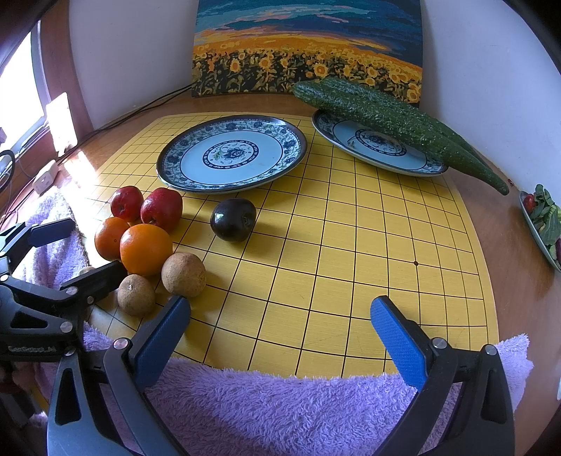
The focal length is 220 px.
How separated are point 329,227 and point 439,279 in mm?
92

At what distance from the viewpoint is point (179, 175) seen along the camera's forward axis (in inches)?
6.95

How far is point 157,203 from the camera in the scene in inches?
4.89

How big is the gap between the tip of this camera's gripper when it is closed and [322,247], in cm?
3.9

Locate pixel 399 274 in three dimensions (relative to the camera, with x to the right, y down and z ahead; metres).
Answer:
(0.078, 0.026, 0.125)

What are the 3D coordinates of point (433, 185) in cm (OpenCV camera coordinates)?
(16.6, -5.5, 18.8)

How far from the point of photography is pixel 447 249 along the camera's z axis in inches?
5.39

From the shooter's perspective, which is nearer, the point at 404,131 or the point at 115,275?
the point at 115,275

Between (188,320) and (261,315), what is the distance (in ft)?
0.130

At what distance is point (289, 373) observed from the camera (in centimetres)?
9.1

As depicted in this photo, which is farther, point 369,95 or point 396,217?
point 369,95

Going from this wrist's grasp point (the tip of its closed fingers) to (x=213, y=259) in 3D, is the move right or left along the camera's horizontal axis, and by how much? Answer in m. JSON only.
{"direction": "left", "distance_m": 0.045}

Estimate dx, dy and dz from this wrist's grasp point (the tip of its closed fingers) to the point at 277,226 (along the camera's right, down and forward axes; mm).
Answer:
(-4, -43, 20)

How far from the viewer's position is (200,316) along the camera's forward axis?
4.29 inches

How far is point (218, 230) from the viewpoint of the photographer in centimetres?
12.6

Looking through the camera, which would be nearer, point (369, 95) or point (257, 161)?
point (257, 161)

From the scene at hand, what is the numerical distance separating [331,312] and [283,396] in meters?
0.054

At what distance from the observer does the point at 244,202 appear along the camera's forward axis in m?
0.131

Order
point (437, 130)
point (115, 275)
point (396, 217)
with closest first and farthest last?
point (115, 275) < point (396, 217) < point (437, 130)

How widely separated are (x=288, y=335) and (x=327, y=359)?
0.080ft

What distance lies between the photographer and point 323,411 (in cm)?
6.8

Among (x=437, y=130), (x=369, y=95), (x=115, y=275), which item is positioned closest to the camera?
(x=115, y=275)

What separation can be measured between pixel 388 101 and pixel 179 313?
0.993ft

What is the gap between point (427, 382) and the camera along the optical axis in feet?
0.134

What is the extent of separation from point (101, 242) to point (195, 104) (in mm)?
354

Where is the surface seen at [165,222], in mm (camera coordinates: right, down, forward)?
(-77, -8, 128)

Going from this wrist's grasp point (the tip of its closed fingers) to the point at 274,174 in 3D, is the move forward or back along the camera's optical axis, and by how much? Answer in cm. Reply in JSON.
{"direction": "forward", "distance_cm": 2.8}
